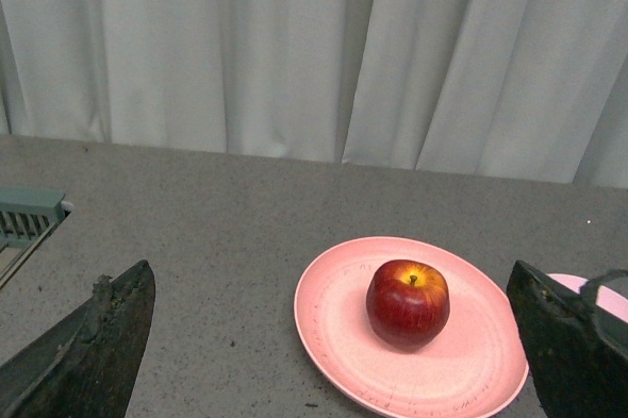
Suppose you stand behind the camera facing the same way. Which shoulder, right or left, is the plate located at (455, 382) closer to?

right

A puck slides from the plate located at (455, 382) horizontally toward the right border of the image. Will it go over the image's central vertical line?

no

